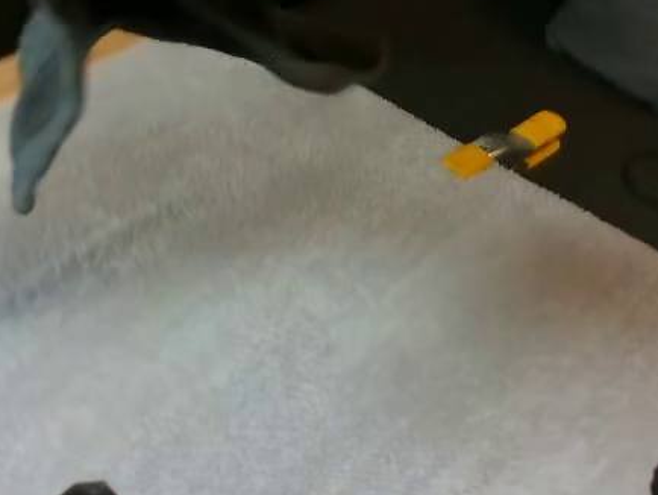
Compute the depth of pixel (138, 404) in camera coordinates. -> 475mm
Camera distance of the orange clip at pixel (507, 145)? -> 692mm
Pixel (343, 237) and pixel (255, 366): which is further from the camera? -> pixel (343, 237)
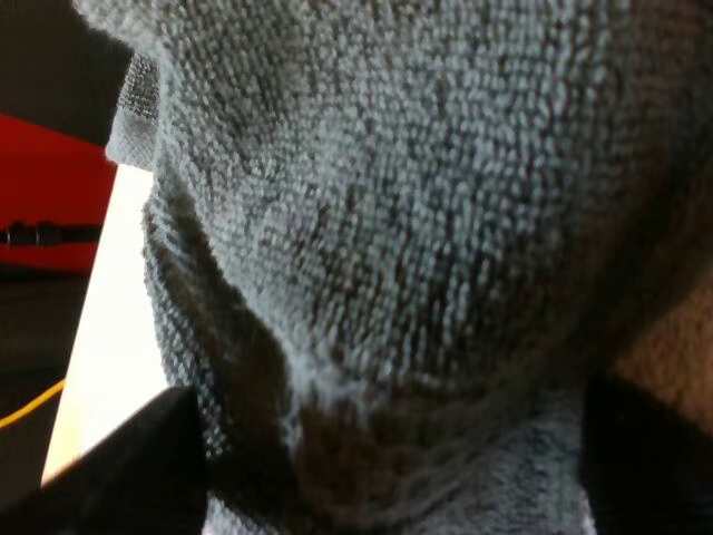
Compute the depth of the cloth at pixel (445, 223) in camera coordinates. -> 104mm
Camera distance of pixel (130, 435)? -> 103mm
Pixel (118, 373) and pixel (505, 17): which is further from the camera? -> pixel (118, 373)
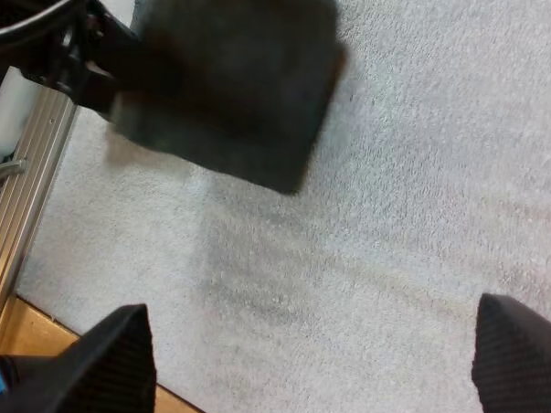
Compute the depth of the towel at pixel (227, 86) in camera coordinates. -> 417mm
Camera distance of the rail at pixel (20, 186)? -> 663mm
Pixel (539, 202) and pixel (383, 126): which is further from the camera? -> pixel (383, 126)
